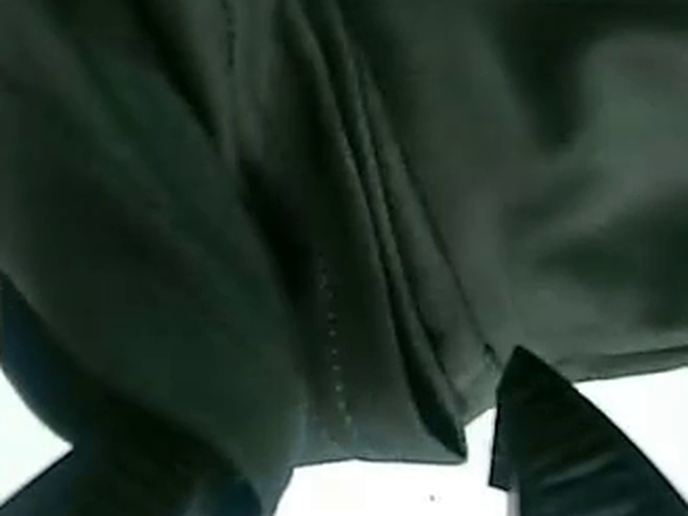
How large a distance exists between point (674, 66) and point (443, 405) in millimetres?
65

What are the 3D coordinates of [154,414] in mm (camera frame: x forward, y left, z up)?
(117, 23, -19)

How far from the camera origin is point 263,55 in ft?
0.448

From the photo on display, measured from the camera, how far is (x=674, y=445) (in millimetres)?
169

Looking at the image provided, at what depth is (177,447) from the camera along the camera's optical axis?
0.364 feet

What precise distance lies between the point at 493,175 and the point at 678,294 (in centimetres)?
3.6

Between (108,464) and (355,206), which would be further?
(355,206)

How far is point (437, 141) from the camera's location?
0.477ft

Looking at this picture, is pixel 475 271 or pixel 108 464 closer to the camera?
pixel 108 464

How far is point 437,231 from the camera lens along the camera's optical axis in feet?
0.497

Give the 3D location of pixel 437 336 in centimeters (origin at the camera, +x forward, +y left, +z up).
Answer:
(15.8, -1.6, -1.3)

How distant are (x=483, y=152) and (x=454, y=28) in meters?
0.020

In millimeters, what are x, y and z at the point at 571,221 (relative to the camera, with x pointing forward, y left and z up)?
(153, -37, 6)

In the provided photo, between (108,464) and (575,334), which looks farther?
(575,334)

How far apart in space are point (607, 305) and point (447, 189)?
0.108 feet

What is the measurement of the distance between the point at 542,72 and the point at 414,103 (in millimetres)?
20

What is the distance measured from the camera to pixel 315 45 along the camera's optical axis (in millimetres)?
136

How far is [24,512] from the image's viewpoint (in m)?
0.095

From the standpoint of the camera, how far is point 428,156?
146 mm

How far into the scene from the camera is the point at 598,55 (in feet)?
0.456

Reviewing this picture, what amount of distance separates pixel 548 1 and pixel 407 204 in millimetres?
36
